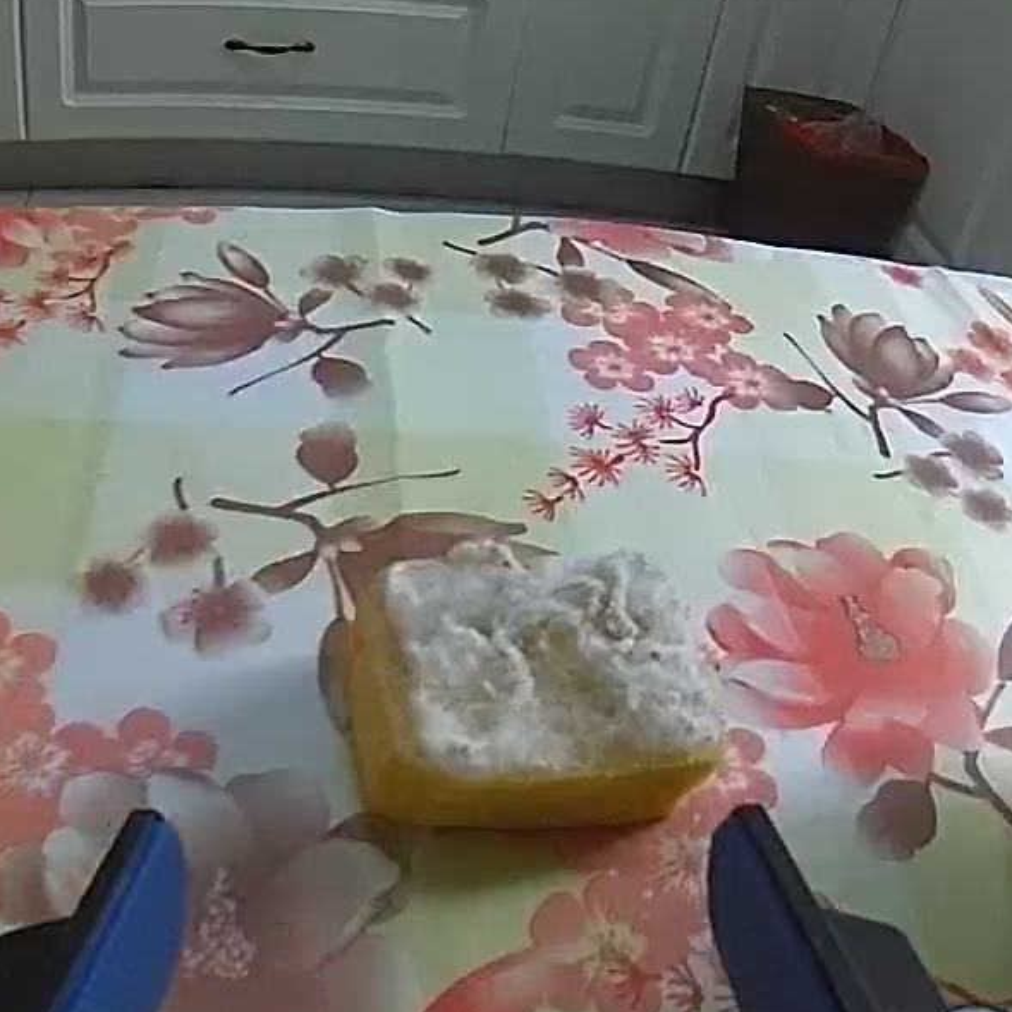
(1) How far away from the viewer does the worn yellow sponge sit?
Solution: ~18.2 cm
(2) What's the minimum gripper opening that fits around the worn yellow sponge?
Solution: ~6.6 cm
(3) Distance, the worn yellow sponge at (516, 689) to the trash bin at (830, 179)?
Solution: ~139.3 cm
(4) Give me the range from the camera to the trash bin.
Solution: ~134.2 cm
